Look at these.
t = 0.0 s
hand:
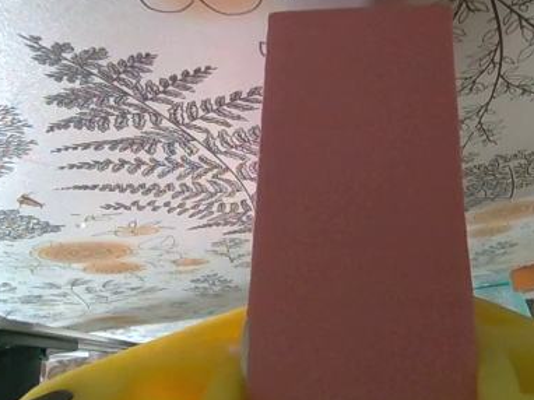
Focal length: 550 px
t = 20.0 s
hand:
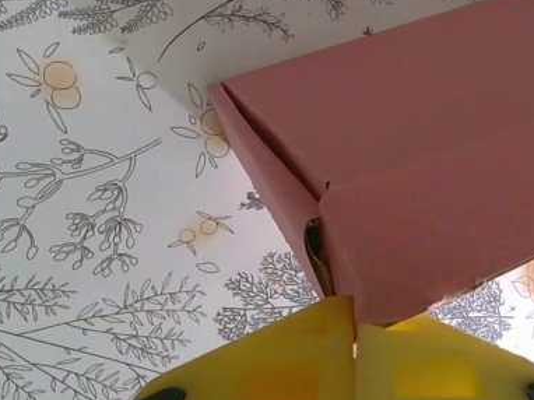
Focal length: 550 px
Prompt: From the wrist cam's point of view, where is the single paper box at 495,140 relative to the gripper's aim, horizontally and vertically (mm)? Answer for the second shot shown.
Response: right 28, up 21

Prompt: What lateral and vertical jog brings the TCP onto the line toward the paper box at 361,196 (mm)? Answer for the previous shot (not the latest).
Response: right 0, up 31

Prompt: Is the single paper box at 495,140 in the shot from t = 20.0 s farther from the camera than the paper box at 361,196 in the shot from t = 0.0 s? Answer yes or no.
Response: yes

